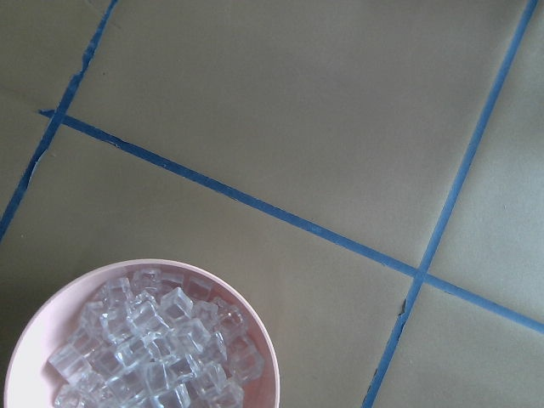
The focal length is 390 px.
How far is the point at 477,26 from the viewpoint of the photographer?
434mm

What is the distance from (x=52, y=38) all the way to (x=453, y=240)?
46.3 centimetres

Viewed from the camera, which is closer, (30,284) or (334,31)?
(30,284)

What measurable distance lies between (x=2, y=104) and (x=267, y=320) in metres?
0.340

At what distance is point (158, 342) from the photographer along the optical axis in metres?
0.321

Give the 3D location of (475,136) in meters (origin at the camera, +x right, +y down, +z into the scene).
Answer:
(0.220, -0.072, 0.428)

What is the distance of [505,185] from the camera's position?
16.87 inches

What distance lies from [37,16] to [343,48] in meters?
0.313

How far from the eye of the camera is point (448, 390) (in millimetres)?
414

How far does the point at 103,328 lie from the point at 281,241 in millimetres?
181

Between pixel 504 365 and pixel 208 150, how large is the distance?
390mm

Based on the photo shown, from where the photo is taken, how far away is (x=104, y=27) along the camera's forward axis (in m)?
0.397

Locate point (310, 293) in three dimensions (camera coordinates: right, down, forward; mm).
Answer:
(39, 94, 405)

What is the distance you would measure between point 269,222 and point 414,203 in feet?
0.510

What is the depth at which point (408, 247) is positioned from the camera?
41.6 cm

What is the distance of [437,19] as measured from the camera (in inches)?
16.91

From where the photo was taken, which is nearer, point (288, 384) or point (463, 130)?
point (288, 384)

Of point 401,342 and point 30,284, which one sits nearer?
point 30,284

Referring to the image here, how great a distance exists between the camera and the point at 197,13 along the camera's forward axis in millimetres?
406

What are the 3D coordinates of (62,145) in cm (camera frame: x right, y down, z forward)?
(-20.9, -5.6, 38.9)

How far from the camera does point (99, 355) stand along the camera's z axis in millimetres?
334
